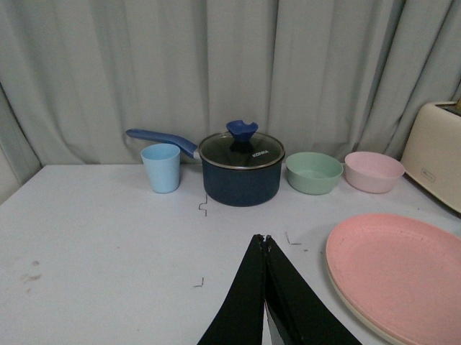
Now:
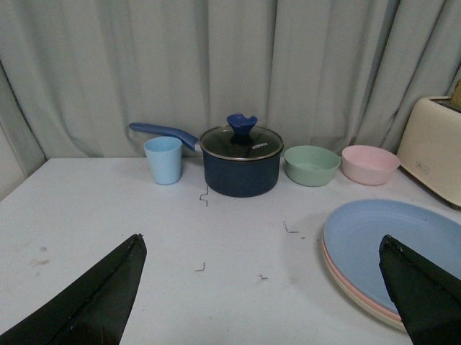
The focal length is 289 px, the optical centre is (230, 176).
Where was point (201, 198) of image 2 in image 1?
[200, 208]
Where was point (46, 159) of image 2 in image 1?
[41, 166]
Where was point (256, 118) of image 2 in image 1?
[256, 125]
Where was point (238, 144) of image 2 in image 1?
[237, 152]
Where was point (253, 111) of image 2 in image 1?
[253, 117]
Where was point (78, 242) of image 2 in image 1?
[71, 255]
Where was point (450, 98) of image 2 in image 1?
[456, 103]
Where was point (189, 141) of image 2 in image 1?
[187, 149]
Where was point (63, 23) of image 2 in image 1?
[57, 27]
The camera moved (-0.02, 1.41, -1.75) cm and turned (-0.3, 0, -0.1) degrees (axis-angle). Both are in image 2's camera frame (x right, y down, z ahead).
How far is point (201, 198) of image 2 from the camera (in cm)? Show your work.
Match in image 1: (200, 208)
Lens distortion: small
With the camera's turn undone = (200, 208) rotated by (0.3, 0, 0.1) degrees = (200, 206)
Shift in y = 206 - 198 = 8 px, too small to triangulate
Depth by eye ≈ 57.7 cm
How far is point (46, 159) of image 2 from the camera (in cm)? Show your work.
Match in image 1: (41, 166)
Lens distortion: small
With the camera's turn undone = (41, 166) rotated by (0.3, 0, 0.1) degrees = (41, 164)
Shift in x = 41 - 46 = -5 px, too small to triangulate
Depth by eye ≈ 71.7 cm
